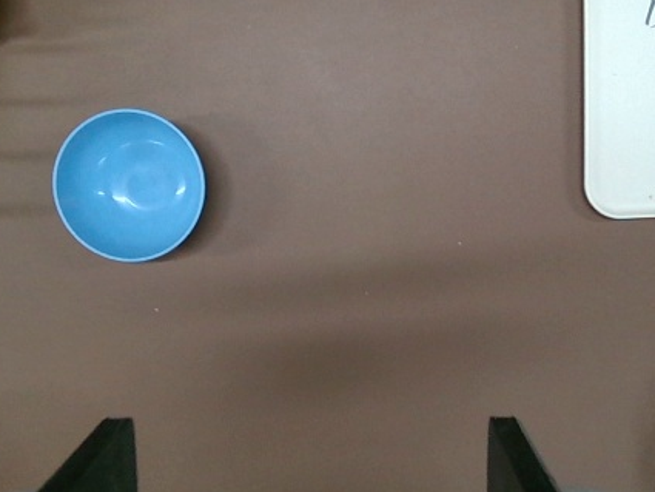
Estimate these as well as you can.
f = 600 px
[request] Is the blue bowl at pixel (128, 182) too wide for the jaws at an opening of 0.2 meters?
[reply] Nope.
[request] Say right or left: which way should the blue bowl at pixel (128, 182) move to be centred horizontally in this photo?
[reply] Right.
